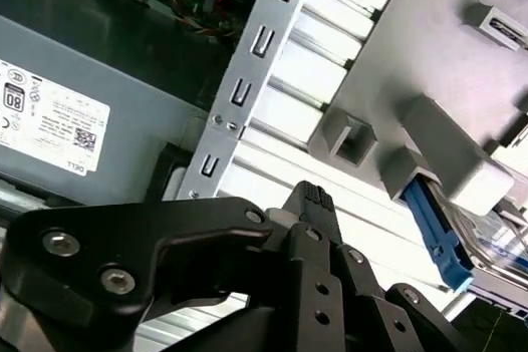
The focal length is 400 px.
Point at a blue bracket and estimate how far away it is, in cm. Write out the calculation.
Pixel: (440, 241)
Edges: (424, 242), (450, 229)
Apparent size = sqrt((450 - 424)^2 + (242 - 229)^2) = 29 px
Physical size: about 1.9 cm
Depth = focal length * physical size / apparent size = 400 * 1.9 / 29 = 26.2 cm
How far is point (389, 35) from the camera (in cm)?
30.5
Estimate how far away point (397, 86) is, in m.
0.33
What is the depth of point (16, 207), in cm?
20.6
